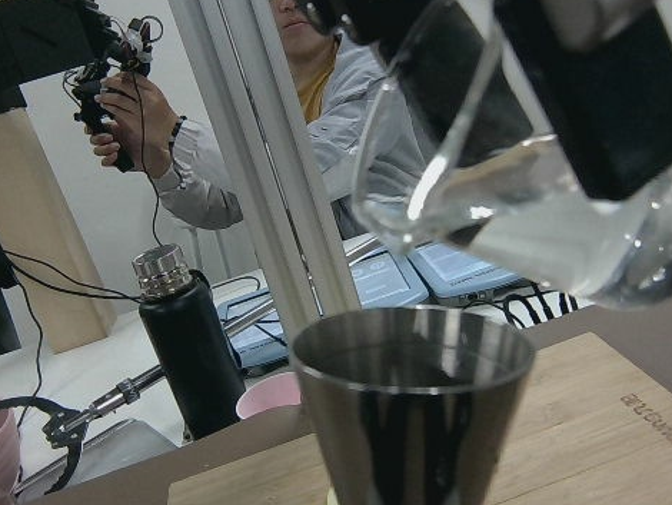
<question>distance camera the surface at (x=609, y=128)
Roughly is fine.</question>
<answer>Around 5 inches.</answer>
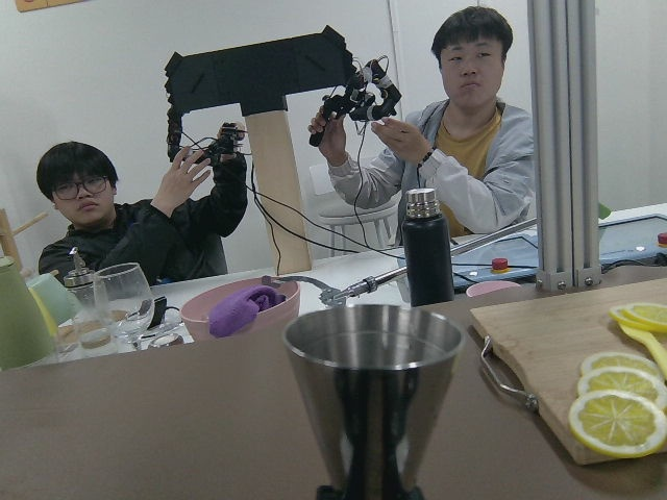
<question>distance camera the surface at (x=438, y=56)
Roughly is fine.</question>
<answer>Around 52 inches.</answer>
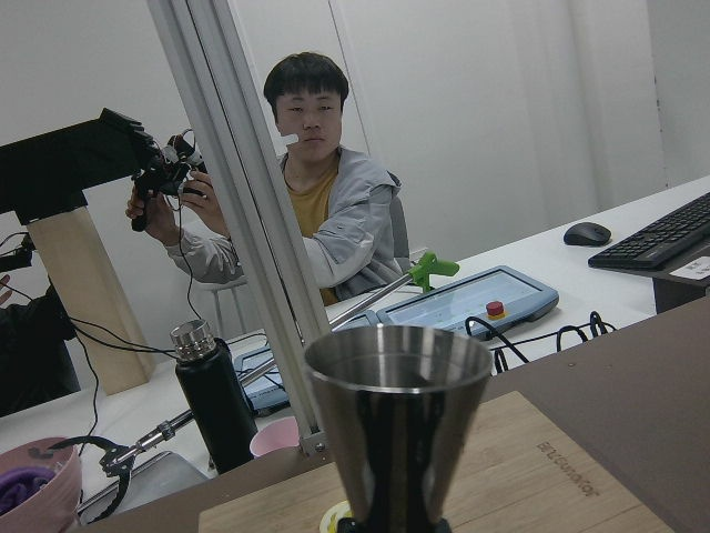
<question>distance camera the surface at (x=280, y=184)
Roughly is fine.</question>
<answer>Around 18 inches.</answer>
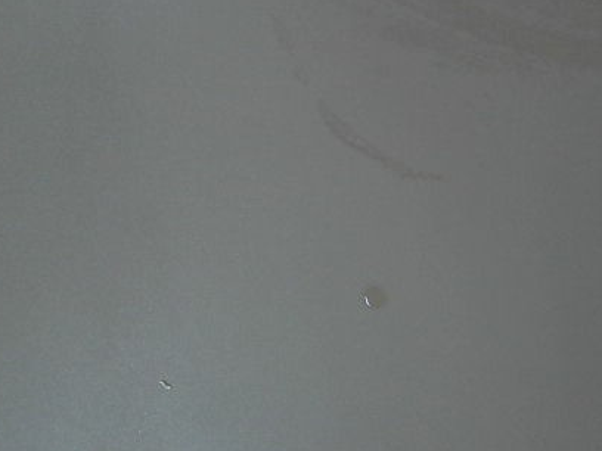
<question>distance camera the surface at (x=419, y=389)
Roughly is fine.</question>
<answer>Around 14 inches.</answer>
